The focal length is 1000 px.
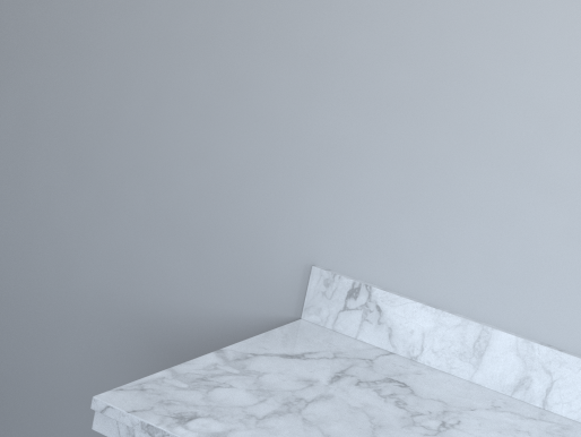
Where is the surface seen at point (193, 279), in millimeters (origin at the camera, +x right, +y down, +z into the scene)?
(-204, 127, 2145)

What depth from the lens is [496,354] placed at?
1.81m

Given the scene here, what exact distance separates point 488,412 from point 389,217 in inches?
16.2

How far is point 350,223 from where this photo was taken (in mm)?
1950

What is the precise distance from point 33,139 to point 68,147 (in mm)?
106

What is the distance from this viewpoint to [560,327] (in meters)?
1.77

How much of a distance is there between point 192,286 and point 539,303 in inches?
29.4

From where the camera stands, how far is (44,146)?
2.32 m

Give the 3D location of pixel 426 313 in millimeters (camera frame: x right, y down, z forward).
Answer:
(253, 175, 1869)

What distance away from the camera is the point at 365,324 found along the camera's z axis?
1932mm

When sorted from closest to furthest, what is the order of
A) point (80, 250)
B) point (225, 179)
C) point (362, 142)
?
1. point (362, 142)
2. point (225, 179)
3. point (80, 250)

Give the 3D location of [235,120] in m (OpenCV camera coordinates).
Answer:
(-0.11, -0.20, 2.06)

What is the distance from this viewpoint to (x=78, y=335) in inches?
91.1

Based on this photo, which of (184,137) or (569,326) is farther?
(184,137)

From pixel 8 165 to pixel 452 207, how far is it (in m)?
1.10

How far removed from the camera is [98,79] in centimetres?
222

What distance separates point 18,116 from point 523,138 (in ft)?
3.95

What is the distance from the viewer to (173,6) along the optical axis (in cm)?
211

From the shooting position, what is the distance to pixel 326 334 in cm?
194

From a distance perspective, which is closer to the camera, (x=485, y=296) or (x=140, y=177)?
(x=485, y=296)

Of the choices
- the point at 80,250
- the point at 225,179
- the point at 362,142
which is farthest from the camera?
the point at 80,250

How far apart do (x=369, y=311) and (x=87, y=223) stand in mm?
717

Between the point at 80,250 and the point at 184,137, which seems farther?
the point at 80,250
